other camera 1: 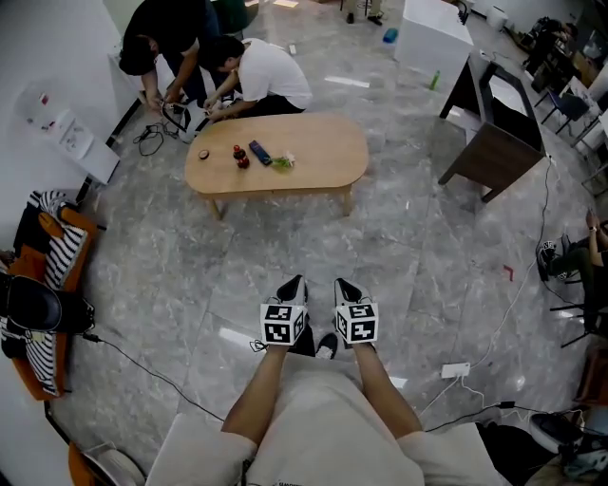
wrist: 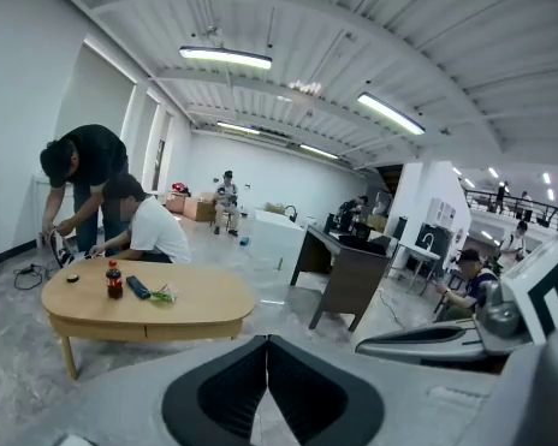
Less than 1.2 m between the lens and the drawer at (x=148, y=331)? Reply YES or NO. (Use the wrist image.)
YES.

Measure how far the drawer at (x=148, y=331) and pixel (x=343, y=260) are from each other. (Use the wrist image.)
Approx. 1.21 m.

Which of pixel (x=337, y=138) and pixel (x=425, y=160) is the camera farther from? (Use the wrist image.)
Pixel (x=337, y=138).

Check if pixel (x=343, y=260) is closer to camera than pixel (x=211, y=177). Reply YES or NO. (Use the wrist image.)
YES.

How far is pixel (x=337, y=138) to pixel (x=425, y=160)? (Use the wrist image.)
Approx. 2.33 m.

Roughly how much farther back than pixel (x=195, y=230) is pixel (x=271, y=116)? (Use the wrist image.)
Approx. 1.07 m.

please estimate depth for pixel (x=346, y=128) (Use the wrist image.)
Approx. 3.99 m.

